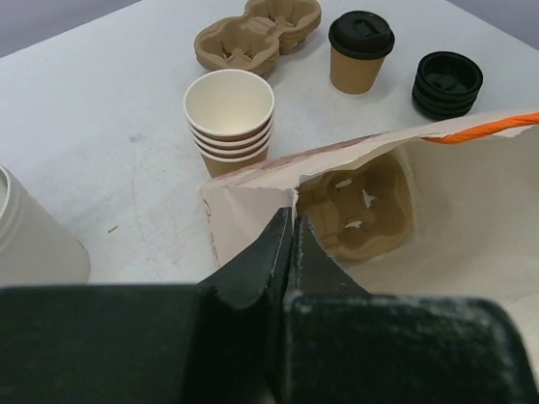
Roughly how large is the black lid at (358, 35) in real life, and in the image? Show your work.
Real span: about 8.4 cm
Opposite edges: (328, 35), (393, 35)
Span in pixels = 393 - 328 = 65 px
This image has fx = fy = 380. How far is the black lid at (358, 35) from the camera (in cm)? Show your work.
Depth = focal length * real span / span in pixels = 380 * 8.4 / 65 = 49.1 cm
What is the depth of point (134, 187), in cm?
45.4
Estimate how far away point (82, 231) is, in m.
0.42
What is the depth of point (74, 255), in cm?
37.0
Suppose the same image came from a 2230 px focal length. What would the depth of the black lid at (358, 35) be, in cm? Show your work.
Depth = focal length * real span / span in pixels = 2230 * 8.4 / 65 = 288.2 cm
